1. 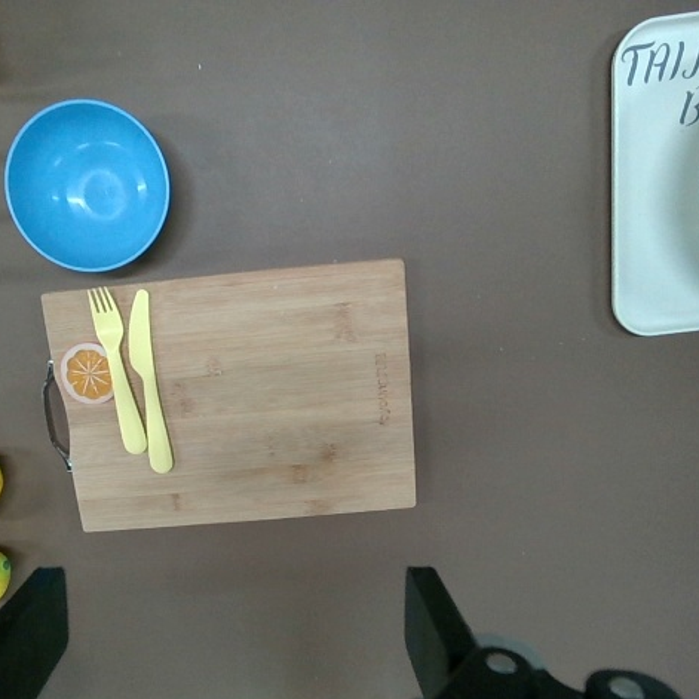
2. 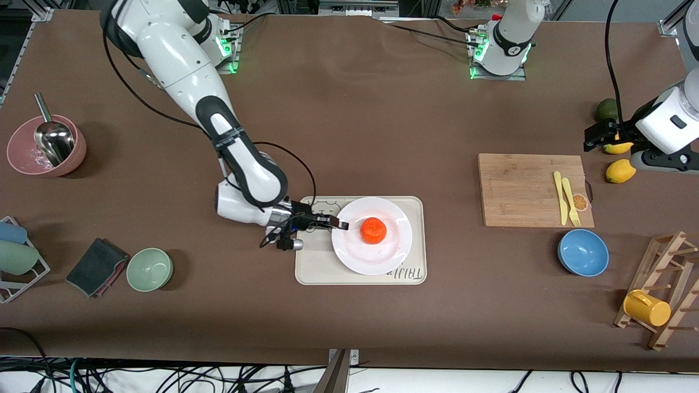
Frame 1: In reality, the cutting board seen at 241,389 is 12.7 in wide.
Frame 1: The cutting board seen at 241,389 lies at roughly 21.1 in from the camera.
